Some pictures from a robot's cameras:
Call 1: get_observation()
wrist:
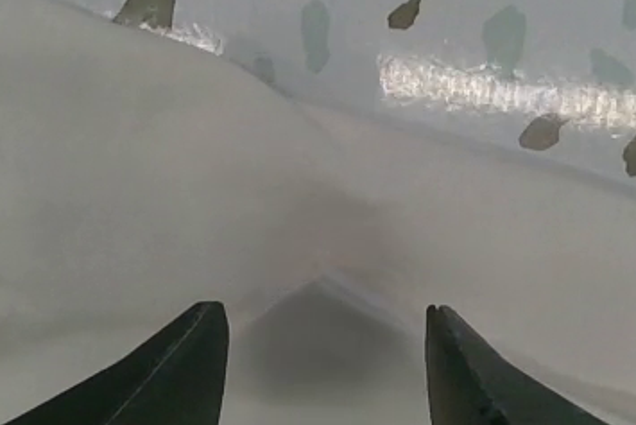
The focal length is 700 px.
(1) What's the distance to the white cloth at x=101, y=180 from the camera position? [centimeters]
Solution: 17.9 centimeters
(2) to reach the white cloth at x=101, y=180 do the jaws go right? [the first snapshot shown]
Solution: no
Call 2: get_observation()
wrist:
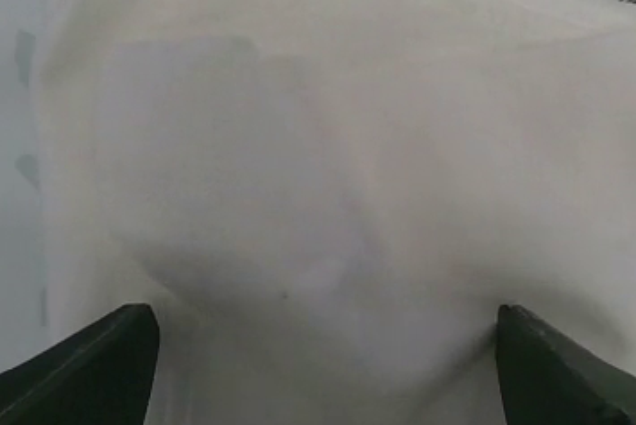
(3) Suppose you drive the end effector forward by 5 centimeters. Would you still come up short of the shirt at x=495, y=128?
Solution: no
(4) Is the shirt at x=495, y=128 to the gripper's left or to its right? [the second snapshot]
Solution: right
